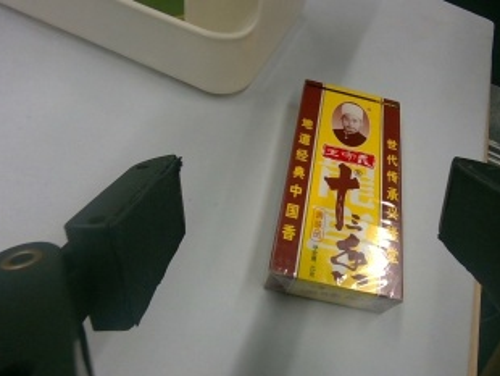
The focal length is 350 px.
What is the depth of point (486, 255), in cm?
8.5
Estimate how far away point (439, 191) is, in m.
0.211
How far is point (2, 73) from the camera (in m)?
0.196
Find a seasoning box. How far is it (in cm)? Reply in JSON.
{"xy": [336, 254], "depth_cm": 15.1}
